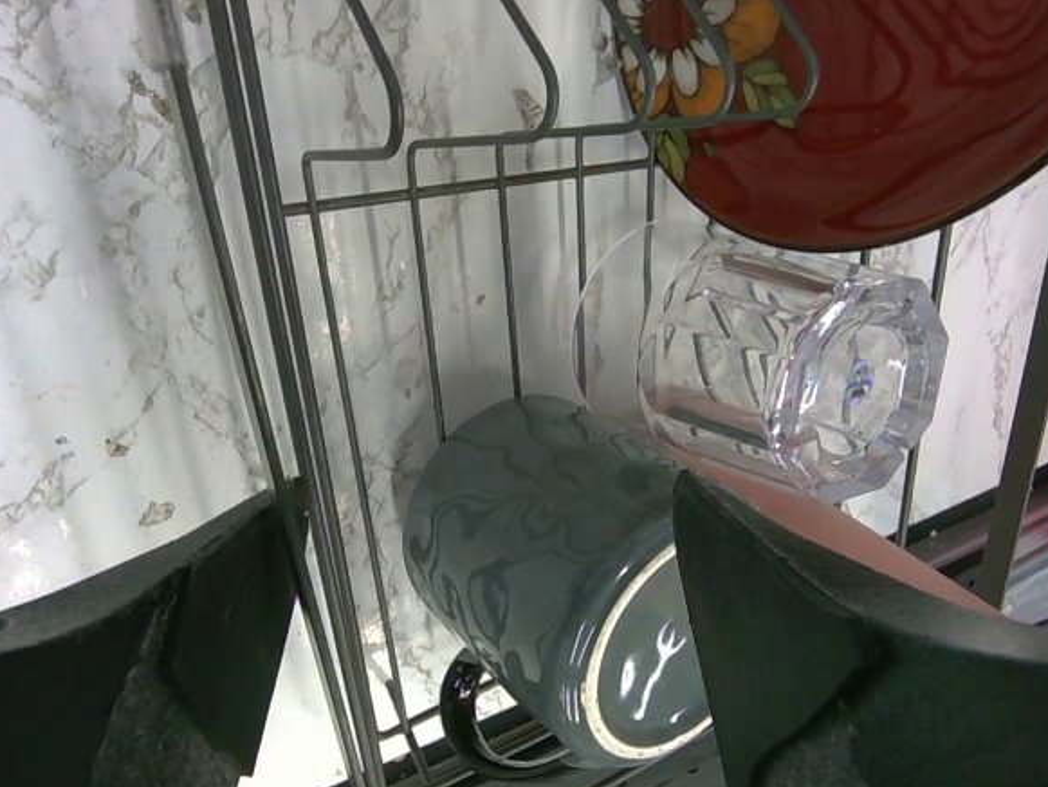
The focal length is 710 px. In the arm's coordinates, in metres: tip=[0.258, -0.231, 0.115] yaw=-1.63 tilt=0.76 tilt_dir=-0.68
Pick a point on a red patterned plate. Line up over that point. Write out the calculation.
Red patterned plate: pixel (931, 114)
Going straight down, the gripper lands at: (340, 384)
Error right in the picture: about 0.116 m
Error up in the picture: about 0.080 m
Picture right, in the arm's axes = (cos(yaw), sin(yaw)) = (cos(-1.63), sin(-1.63)) = (-0.059, -0.998)
Picture up, in the arm's axes = (-sin(yaw), cos(yaw)) = (0.998, -0.059)
Move = error right * picture right + error up * picture up = 0.116 * (-0.059, -0.998) + 0.080 * (0.998, -0.059) = (0.073, -0.120) m
Goal = tip + move = (0.258, -0.231) + (0.073, -0.120) = (0.331, -0.351) m
Length of the move = sqrt(0.073^2 + (-0.120)^2) = 0.140 m
Already lined up (within 0.02 m)? 0.140 >= 0.02, so no
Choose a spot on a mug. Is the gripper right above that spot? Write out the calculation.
Mug: pixel (540, 529)
Going straight down, the gripper lands at: (340, 384)
Error right in the picture: about 0.025 m
Error up in the picture: about -0.023 m
Picture right, in the arm's axes = (cos(yaw), sin(yaw)) = (cos(-1.63), sin(-1.63)) = (-0.059, -0.998)
Picture up, in the arm's axes = (-sin(yaw), cos(yaw)) = (0.998, -0.059)
Move = error right * picture right + error up * picture up = 0.025 * (-0.059, -0.998) + (-0.023) * (0.998, -0.059) = (-0.024, -0.024) m
Goal = tip + move = (0.258, -0.231) + (-0.024, -0.024) = (0.234, -0.255) m
Length of the move = sqrt((-0.024)^2 + (-0.024)^2) = 0.034 m
Lined up (within 0.02 m)? 0.034 >= 0.02, so no
